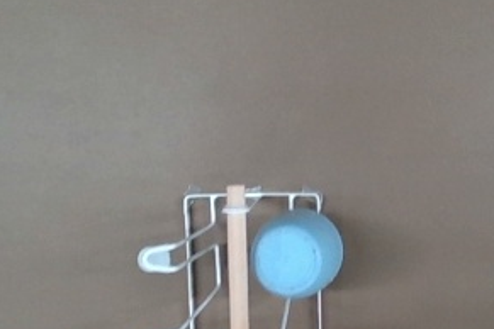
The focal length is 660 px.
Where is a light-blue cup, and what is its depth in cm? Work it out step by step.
Position in the image: (299, 243)
Edges: (297, 209), (297, 297)
Span in the image = 297 - 209 = 88 px
Actual span ≈ 7.1 cm
Distance from the camera = focal length × actual span / span in the image = 660 × 7.1 / 88 = 53.2 cm
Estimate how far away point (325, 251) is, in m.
0.512
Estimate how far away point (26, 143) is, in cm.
64.9
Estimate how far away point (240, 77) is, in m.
0.648
